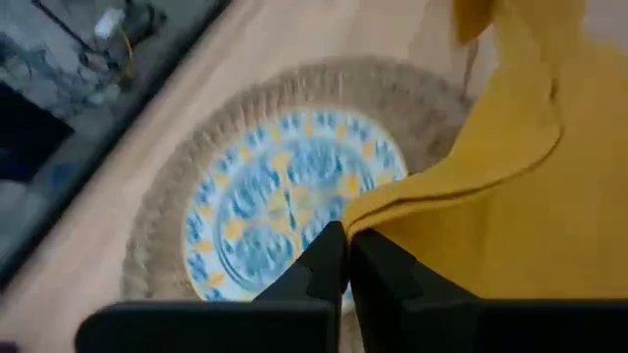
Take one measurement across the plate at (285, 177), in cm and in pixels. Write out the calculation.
Actual size ≈ 21.2 cm
Opposite edges: (185, 265), (368, 118)
Size in pixels = sqrt((368 - 185)^2 + (265 - 118)^2) = 235 px
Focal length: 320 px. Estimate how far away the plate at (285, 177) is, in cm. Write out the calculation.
Distance from the camera = focal length * actual size / size in pixels = 320 * 21.2 / 235 = 28.9 cm
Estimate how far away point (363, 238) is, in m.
0.09
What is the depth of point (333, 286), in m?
0.06
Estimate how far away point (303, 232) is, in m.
0.27
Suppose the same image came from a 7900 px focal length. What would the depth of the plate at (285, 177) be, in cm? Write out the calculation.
Distance from the camera = focal length * actual size / size in pixels = 7900 * 21.2 / 235 = 712.7 cm
